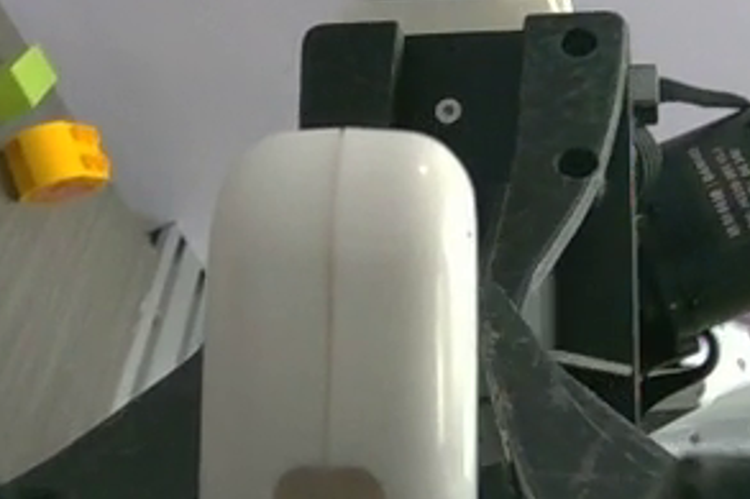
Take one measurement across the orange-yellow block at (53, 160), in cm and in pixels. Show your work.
Real span ≈ 4.8 cm
Endpoints: (12, 173), (100, 147)
Span in pixels = √((100 − 12)² + (173 − 147)²) = 92 px
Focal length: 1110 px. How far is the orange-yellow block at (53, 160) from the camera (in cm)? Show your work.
Distance = focal length × real span / span in pixels = 1110 × 4.8 / 92 = 57.9 cm
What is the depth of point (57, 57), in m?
0.716
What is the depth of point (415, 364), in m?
0.068
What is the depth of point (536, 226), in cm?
20.4
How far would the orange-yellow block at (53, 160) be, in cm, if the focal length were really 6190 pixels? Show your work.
Distance = focal length × real span / span in pixels = 6190 × 4.8 / 92 = 323.0 cm
